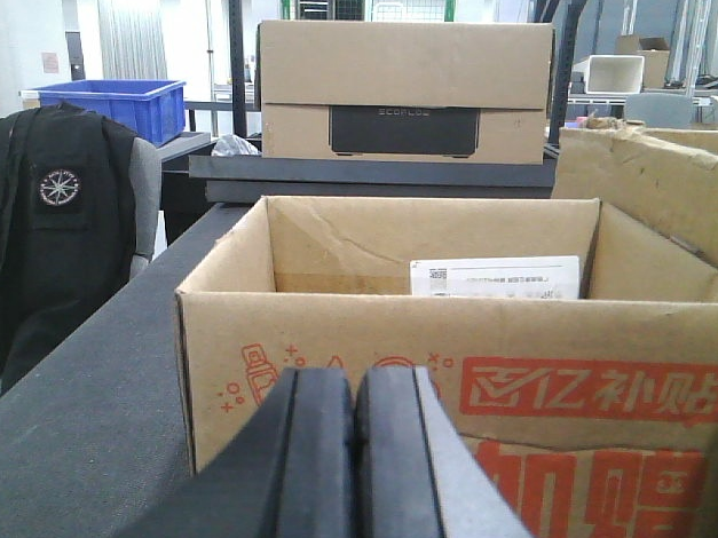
camera-to-spot at (583, 207) distance ... 14.7 inches.
depth excess of the spot at (50, 264) over the spot at (292, 56) ... 6.0 inches.
estimated depth of the dark grey worktop at pixel (94, 419) ... 15.2 inches.
the spot at (641, 216) z-depth ... 13.0 inches.
